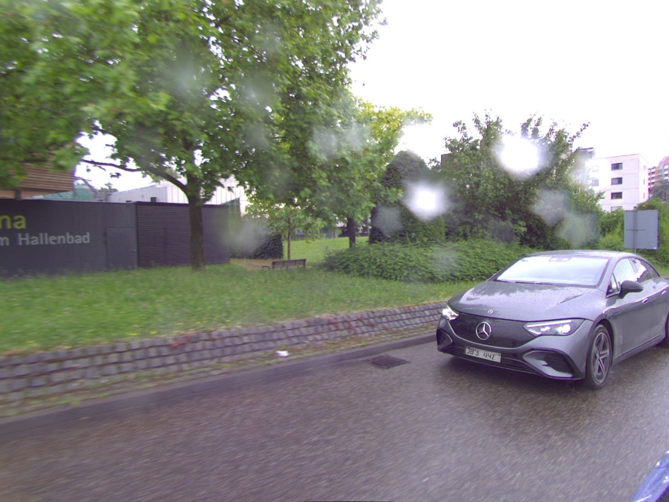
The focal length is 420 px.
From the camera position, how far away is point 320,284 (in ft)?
27.9

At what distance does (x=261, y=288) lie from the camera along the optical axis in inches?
299

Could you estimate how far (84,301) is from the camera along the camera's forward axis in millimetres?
5894

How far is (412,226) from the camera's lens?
11237 mm

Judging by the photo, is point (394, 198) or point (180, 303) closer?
point (180, 303)

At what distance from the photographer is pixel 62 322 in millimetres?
4776

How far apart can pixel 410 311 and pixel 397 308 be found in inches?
12.5

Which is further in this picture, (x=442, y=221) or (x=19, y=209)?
(x=19, y=209)

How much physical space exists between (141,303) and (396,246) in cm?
690

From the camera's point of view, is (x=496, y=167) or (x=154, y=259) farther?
(x=154, y=259)

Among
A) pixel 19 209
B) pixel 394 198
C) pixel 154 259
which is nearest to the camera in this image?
pixel 394 198

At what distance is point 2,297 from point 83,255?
1465 centimetres

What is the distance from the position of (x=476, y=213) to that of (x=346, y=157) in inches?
224

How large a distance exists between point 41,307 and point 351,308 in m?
4.27

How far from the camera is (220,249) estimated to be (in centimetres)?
2428

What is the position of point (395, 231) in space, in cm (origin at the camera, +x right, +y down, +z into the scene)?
(168, -52, 1134)

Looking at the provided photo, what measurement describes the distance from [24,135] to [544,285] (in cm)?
796

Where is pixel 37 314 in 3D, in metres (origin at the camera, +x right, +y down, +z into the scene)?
(-3.68, 0.75, 5.28)

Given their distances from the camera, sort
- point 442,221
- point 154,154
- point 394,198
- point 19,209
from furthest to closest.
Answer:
point 19,209
point 442,221
point 394,198
point 154,154

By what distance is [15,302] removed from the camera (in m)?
5.67

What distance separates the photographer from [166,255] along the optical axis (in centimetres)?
2179

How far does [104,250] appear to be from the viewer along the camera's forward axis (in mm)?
19512

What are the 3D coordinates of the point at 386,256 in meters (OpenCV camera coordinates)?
(1.29, 0.13, 10.16)
